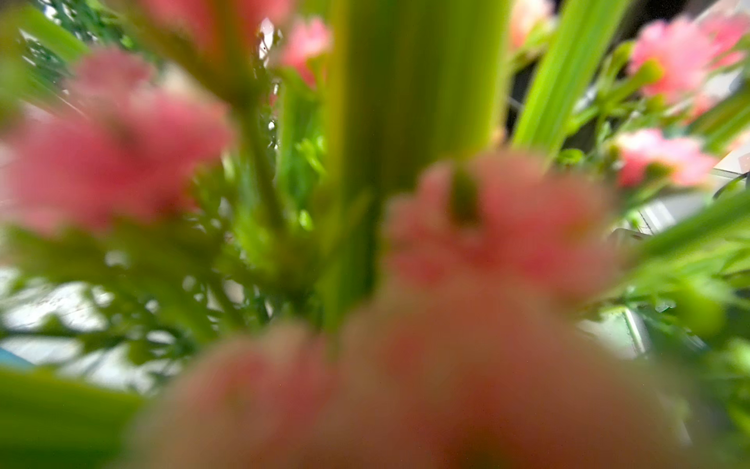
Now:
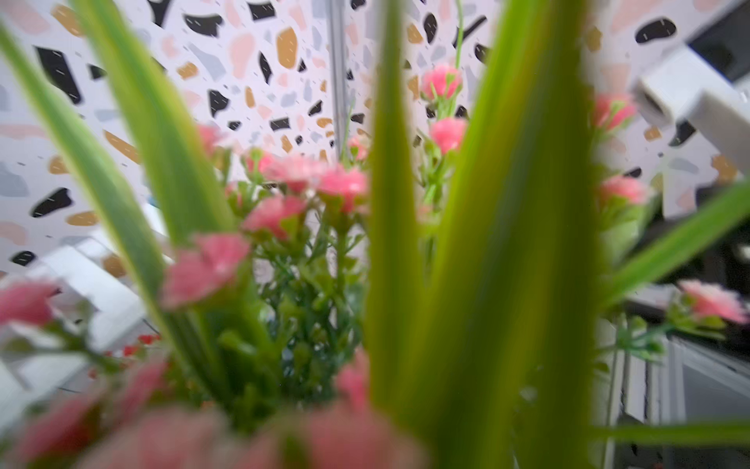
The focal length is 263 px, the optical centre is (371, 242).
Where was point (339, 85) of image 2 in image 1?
out of view
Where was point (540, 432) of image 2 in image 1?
moved
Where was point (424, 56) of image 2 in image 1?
out of view
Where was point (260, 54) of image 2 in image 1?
out of view
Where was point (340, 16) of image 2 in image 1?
out of view
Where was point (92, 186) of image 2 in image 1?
out of view
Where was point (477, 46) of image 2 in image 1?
out of view
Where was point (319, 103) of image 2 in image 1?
out of view
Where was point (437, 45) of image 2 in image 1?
out of view
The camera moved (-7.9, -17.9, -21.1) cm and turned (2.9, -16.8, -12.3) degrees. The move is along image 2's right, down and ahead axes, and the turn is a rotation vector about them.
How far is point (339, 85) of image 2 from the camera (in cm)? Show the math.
Same point in image 1: out of view, so can't triangulate
Estimated depth ≈ 66.0 cm
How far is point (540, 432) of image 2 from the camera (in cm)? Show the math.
Same point in image 1: it moved, so can't triangulate
Estimated depth ≈ 5.1 cm
